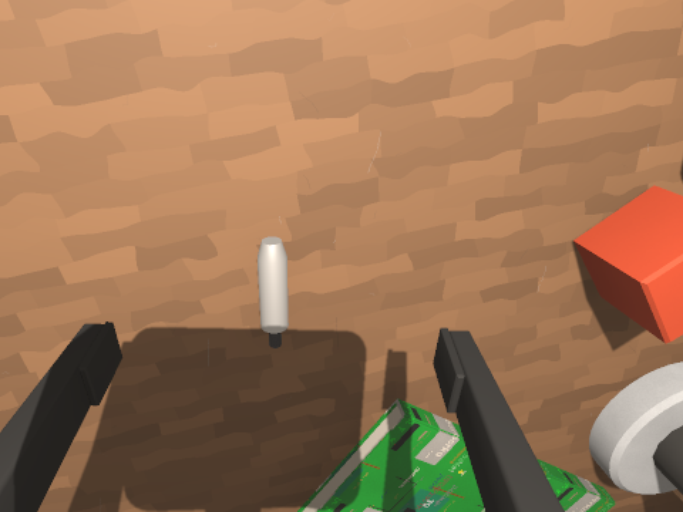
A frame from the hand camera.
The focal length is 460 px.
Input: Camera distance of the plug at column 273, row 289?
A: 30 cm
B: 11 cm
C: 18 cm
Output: C
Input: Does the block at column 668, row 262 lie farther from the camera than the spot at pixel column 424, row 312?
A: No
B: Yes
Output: A
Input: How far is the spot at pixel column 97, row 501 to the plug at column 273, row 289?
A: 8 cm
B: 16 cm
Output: B
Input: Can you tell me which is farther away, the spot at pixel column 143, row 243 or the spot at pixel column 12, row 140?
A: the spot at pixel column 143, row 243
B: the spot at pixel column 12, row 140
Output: A
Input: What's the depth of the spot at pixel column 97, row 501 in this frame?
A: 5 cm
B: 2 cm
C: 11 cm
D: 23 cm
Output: D
